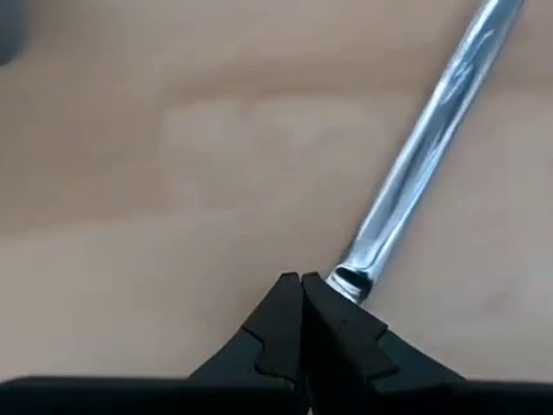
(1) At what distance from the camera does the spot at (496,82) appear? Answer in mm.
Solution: The depth is 134 mm.
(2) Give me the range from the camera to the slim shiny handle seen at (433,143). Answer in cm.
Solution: It's about 12.6 cm away.
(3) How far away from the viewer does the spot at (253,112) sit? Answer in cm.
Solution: I'd say 12.9 cm.
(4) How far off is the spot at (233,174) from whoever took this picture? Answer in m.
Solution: Around 0.123 m.
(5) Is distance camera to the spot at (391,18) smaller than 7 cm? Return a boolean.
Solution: False
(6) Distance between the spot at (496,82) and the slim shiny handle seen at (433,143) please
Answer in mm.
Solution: Estimated: 32 mm.
